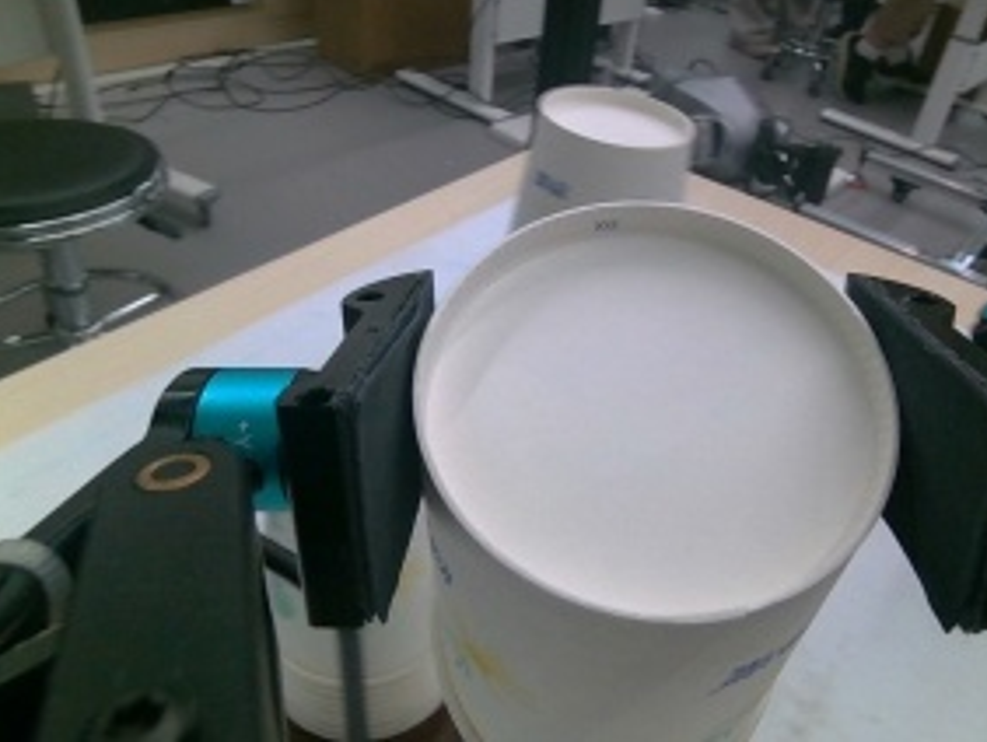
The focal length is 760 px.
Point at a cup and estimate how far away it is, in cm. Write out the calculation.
Pixel: (652, 481)
Edge pixels: (425, 470), (894, 470)
Span in the image = 894 - 425 = 469 px
Actual span ≈ 5.0 cm
Distance from the camera = focal length * actual span / span in the image = 760 * 5.0 / 469 = 8.1 cm
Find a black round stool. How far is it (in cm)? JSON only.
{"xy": [19, 180], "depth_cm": 94.6}
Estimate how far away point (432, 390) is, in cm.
8.8
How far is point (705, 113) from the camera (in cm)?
204.6
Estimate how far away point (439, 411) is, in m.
0.087
